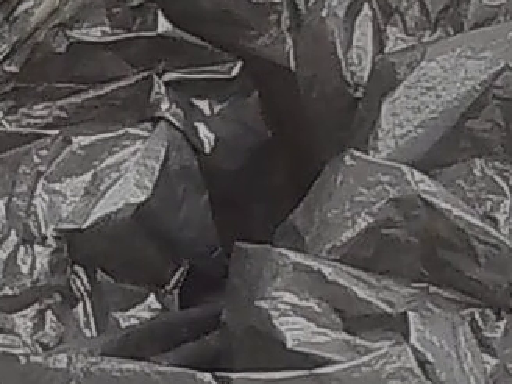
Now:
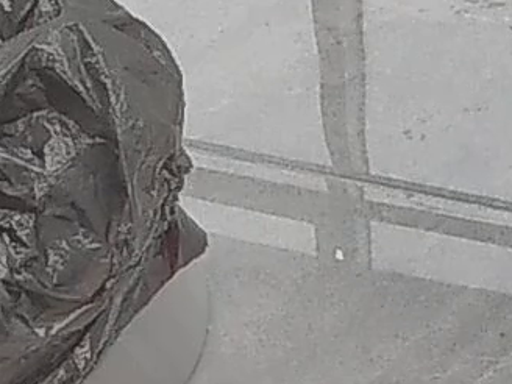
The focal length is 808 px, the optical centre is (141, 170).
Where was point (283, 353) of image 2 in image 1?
out of view
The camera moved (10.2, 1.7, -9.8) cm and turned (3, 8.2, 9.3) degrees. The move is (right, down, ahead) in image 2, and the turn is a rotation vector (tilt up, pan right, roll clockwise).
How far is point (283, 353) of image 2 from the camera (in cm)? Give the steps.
Same point in image 1: out of view, so can't triangulate
Depth ≈ 52.0 cm
